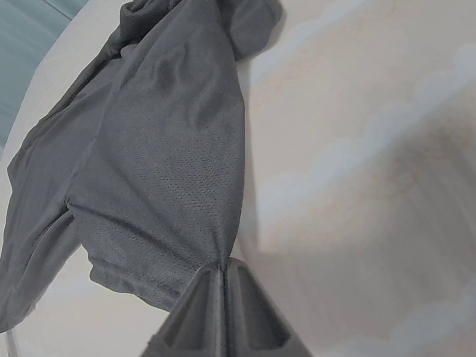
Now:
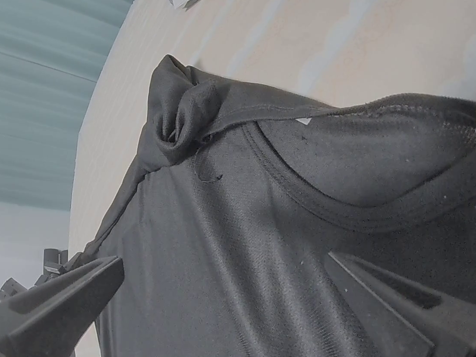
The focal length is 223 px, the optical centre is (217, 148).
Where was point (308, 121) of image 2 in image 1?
moved
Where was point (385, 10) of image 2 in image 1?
[389, 0]
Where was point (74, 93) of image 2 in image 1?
[48, 25]
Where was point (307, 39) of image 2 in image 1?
[305, 6]
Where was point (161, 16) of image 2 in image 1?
out of view
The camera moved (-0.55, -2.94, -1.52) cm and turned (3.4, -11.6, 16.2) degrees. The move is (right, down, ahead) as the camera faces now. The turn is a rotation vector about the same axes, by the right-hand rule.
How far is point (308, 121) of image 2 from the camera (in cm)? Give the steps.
Match in image 1: it moved, so can't triangulate
Depth ≈ 12.6 cm
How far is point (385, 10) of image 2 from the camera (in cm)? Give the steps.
Match in image 1: (389, 0)
Lens distortion: too large to triangulate
Depth ≈ 9.6 cm
